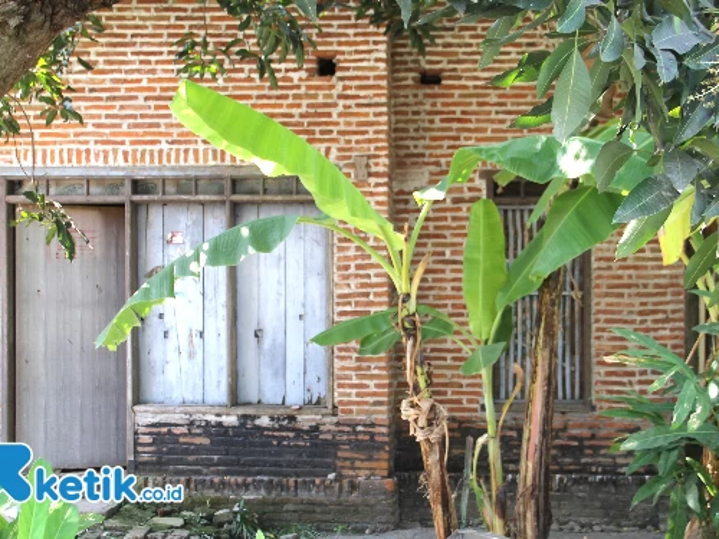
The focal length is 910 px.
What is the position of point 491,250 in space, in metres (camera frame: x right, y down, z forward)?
(0.83, -0.12, 5.69)

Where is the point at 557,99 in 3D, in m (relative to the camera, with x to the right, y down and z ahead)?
(0.57, -0.49, 2.63)

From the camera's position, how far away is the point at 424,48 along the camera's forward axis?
7535 mm

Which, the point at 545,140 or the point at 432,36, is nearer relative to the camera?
the point at 545,140

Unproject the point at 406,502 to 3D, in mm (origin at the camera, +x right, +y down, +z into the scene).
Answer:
(400, 1994, 7767)

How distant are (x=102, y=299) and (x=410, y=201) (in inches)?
113

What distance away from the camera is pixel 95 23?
6523 mm

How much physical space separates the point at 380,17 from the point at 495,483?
3711 millimetres

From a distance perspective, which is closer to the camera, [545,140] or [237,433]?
[545,140]

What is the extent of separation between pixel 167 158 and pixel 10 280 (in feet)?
5.77

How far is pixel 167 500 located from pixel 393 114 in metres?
3.82

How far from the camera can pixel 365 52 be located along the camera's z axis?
756cm

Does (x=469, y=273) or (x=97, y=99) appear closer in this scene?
(x=469, y=273)

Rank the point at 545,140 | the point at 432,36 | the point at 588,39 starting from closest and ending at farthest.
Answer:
the point at 588,39, the point at 545,140, the point at 432,36

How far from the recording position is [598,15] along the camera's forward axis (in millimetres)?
2737

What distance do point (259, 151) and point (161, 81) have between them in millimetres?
3728

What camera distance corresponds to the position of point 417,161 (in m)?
7.89

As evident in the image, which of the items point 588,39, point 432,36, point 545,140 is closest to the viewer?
point 588,39

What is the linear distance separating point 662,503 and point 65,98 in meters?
5.74

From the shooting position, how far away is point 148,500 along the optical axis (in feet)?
25.1

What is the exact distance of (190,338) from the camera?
7832 mm

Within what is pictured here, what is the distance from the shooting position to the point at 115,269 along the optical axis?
817cm

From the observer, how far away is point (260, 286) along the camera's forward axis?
7792 mm
